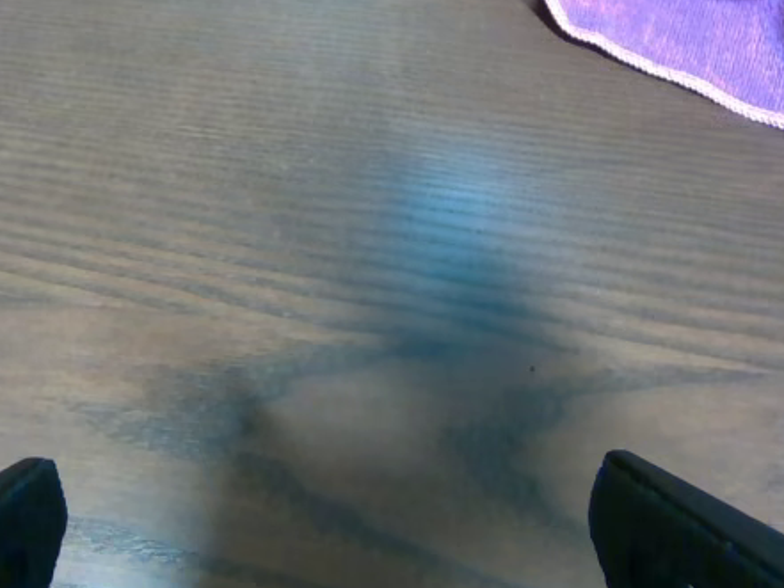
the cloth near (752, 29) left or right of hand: right
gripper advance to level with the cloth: 20.3cm
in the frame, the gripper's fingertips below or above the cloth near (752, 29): below
